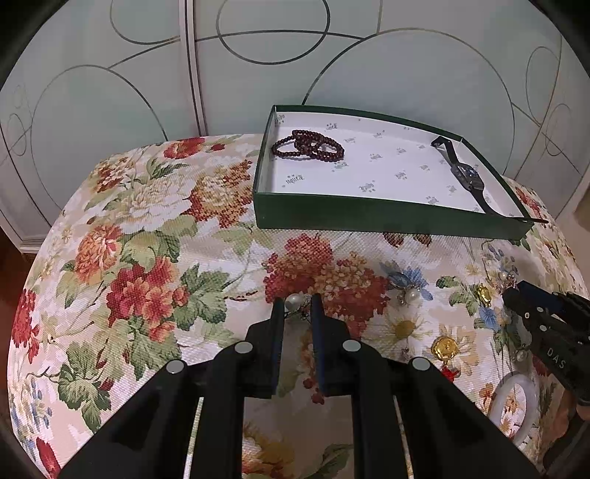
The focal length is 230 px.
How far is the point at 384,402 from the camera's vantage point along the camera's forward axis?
0.155 feet

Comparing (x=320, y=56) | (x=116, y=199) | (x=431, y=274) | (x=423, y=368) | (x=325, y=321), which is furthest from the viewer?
(x=320, y=56)

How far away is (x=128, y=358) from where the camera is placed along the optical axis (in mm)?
101

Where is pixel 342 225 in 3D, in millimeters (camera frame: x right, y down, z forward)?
(34, -16, 167)

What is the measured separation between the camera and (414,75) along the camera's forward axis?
0.749 ft

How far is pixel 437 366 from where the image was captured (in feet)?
0.360

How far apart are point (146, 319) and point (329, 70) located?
1.133 feet

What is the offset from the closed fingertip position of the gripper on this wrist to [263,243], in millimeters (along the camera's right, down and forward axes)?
(-25, -38, 32)

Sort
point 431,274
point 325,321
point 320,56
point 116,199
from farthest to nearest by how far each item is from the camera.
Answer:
point 320,56
point 116,199
point 431,274
point 325,321

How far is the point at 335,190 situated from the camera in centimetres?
20.2

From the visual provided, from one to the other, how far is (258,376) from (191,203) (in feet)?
0.555

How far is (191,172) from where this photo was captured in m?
0.218

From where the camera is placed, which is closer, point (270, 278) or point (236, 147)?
point (270, 278)

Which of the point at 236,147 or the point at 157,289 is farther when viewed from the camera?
the point at 236,147

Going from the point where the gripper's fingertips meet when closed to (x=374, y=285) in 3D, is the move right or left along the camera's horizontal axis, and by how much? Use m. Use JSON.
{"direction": "right", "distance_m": 0.053}

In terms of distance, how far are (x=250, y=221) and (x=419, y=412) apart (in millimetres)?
164

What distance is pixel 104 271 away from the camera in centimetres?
13.7

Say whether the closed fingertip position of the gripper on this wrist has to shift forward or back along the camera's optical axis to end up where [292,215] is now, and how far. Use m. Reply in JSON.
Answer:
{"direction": "forward", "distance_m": 0.027}

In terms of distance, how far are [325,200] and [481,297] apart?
151mm

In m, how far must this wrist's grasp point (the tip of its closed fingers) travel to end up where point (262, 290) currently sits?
0.025

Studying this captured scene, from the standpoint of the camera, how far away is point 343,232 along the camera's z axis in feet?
0.567

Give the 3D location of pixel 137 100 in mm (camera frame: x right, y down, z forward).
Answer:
(-258, -236, 235)

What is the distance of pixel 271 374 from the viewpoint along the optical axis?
0.208ft

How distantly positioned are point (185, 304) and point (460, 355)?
0.189 metres

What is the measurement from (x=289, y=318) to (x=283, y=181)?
0.129 metres

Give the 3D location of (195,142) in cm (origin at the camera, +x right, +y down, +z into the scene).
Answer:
(-14.0, -14.4, 26.3)

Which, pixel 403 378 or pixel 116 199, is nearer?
pixel 403 378
